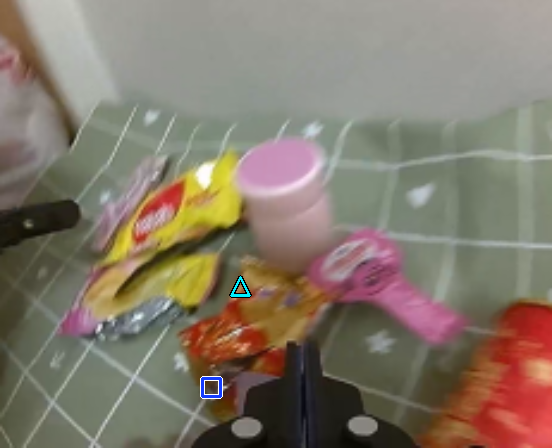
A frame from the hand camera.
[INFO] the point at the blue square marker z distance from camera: 17.6 cm
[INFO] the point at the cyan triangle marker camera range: 20.0 cm
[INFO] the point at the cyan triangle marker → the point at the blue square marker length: 5.7 cm
